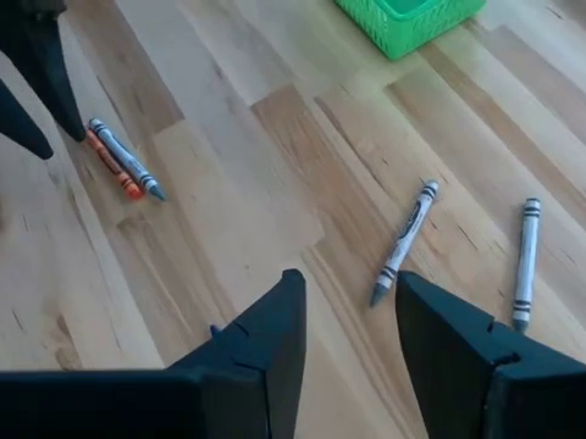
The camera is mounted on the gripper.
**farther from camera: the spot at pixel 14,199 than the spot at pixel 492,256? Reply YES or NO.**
YES

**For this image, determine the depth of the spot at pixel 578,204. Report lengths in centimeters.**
Looks like 24.5 centimetres.

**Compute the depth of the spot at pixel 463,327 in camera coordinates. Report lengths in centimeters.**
The spot at pixel 463,327 sits about 7.0 centimetres away.

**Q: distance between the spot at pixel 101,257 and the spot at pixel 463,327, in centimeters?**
approx 25.8 centimetres

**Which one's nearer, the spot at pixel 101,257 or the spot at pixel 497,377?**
Should be the spot at pixel 497,377.

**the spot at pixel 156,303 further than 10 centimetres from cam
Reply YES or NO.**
YES

